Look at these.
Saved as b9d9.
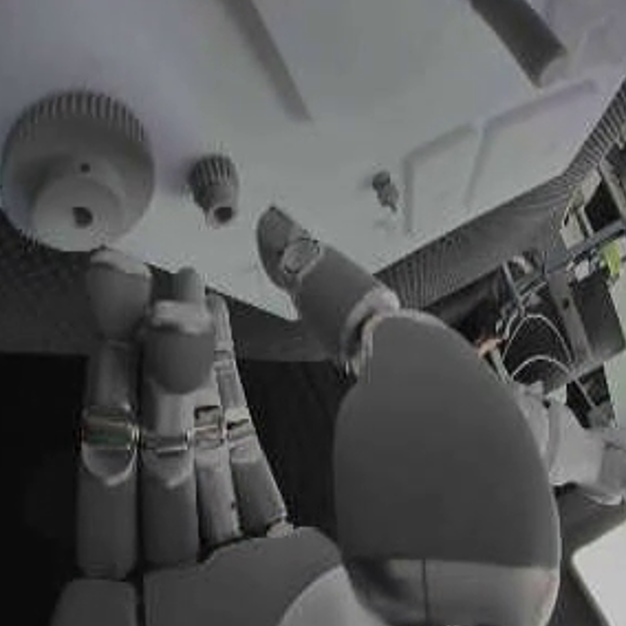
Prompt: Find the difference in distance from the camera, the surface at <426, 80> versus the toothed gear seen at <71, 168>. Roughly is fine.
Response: Approximately 0.05 m.

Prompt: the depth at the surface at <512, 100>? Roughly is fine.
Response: The camera is 0.15 m from the surface at <512, 100>.

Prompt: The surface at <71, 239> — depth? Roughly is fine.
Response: Roughly 0.09 m.

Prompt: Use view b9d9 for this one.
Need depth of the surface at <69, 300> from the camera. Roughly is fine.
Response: That's 0.16 m.

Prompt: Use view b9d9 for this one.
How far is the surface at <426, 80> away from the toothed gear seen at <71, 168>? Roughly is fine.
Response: I get 0.15 m.

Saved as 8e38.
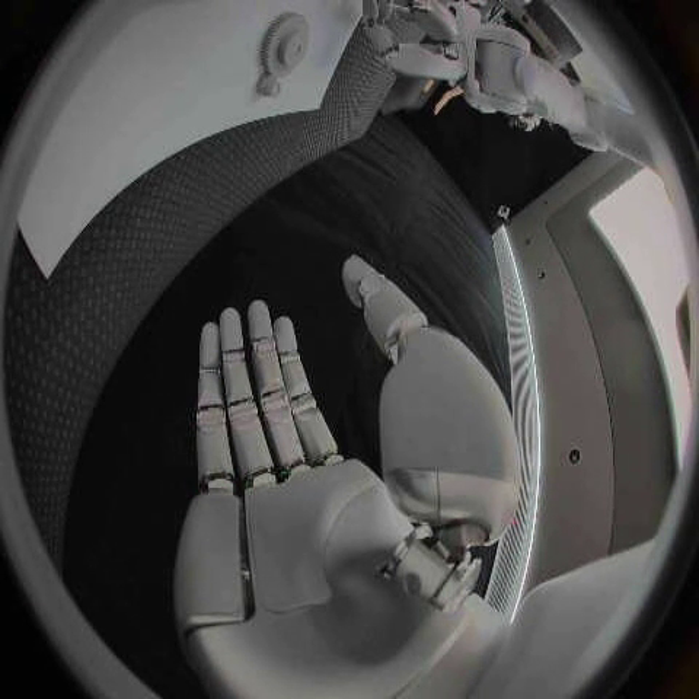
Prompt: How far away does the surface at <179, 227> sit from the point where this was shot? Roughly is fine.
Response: It's 0.16 m away.

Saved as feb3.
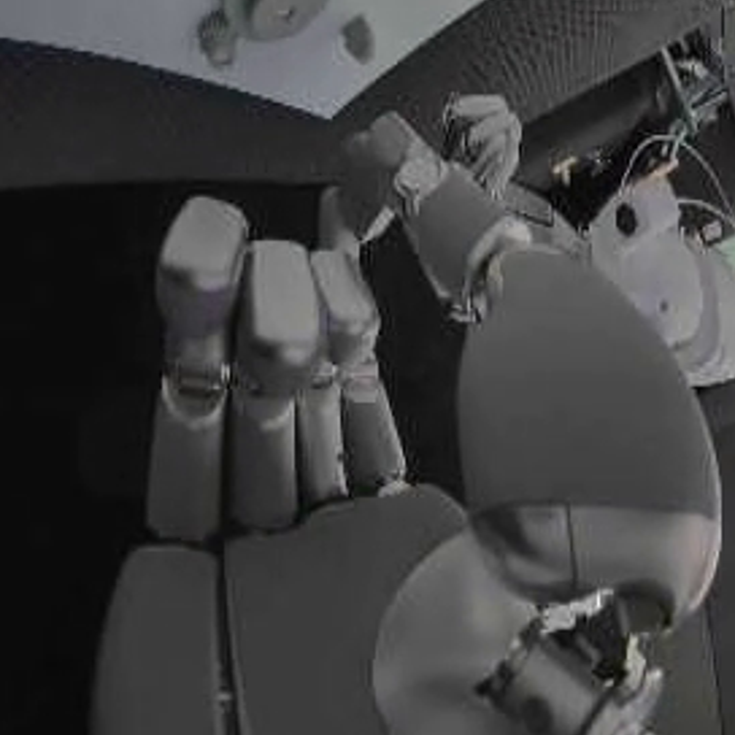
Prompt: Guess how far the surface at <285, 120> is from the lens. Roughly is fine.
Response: About 0.29 m from the camera.

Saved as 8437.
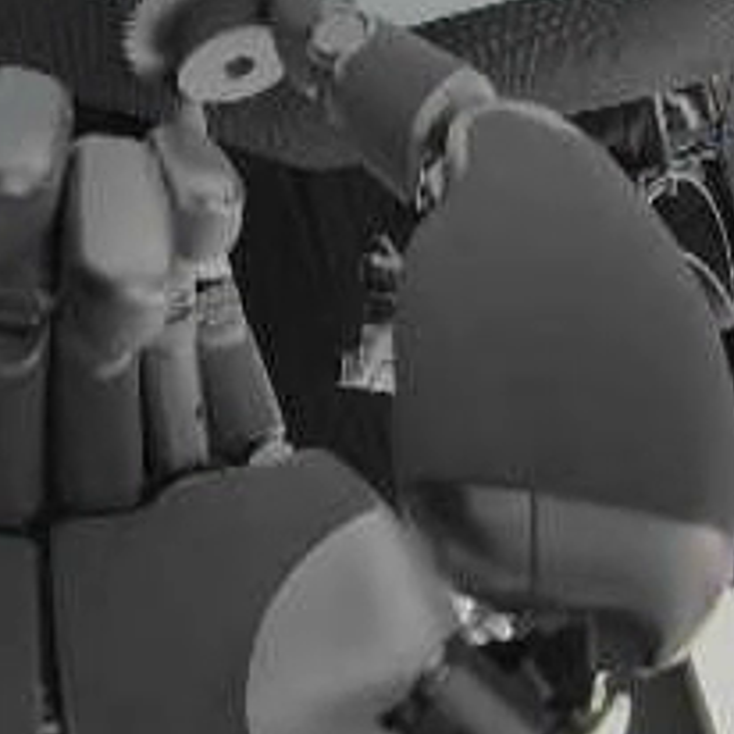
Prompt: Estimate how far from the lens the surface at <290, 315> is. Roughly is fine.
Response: 1.36 m, roughly.

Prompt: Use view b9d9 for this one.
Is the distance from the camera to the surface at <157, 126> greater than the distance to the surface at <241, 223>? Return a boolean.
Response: False

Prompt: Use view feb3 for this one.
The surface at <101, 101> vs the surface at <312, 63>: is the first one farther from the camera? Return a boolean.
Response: False

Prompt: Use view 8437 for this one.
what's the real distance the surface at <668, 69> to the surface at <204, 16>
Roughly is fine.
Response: Best guess: 0.55 m.

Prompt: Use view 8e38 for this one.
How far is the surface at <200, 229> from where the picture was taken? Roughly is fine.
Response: It's 0.20 m away.

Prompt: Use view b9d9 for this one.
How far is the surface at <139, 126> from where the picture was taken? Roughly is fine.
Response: It's 0.09 m away.

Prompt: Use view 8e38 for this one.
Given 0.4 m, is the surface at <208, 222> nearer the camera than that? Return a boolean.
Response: True

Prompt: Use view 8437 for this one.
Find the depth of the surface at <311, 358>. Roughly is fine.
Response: 1.47 m.

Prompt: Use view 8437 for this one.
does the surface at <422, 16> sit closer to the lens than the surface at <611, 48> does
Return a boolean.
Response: True

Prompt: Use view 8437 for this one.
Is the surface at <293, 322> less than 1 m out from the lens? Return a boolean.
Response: False

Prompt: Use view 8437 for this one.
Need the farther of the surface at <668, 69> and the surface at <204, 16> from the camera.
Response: The surface at <668, 69>.

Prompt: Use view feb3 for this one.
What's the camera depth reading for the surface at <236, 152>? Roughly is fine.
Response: Estimated at 0.31 m.

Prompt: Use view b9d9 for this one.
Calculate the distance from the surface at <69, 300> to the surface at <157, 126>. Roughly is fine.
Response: Around 0.12 m, point to point.

